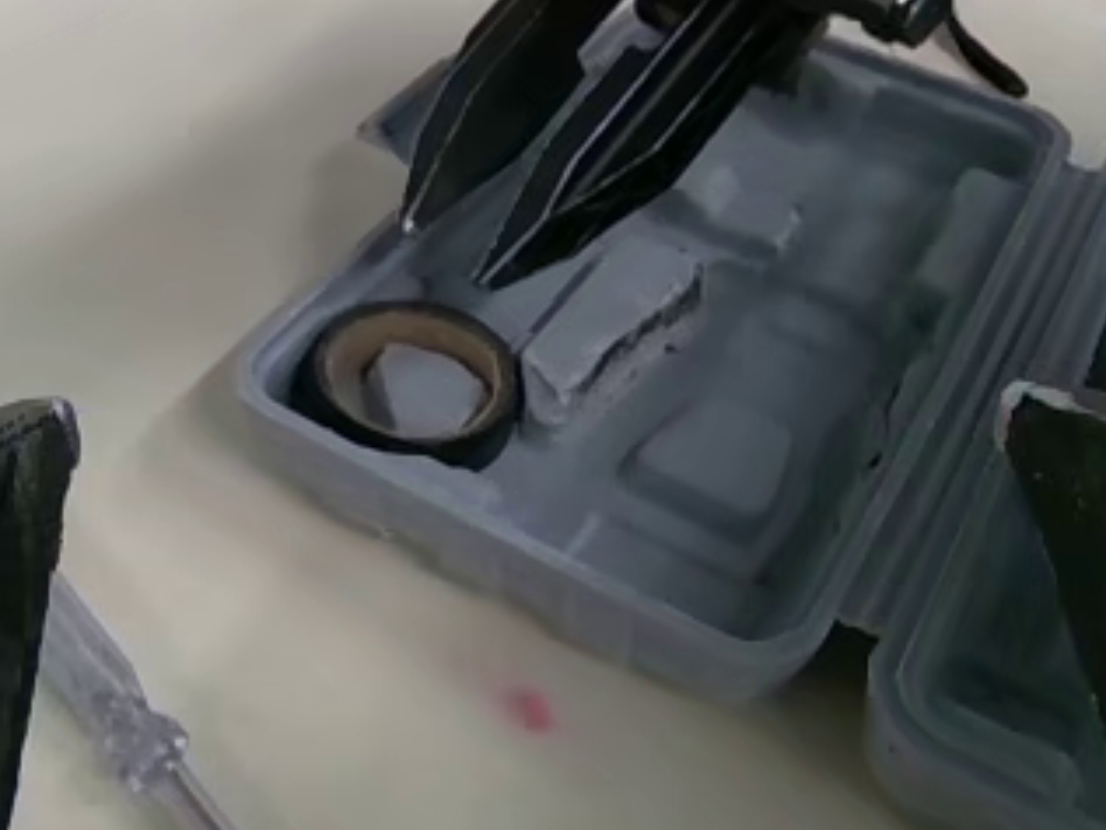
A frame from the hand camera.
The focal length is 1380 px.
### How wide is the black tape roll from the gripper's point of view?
4.1 cm

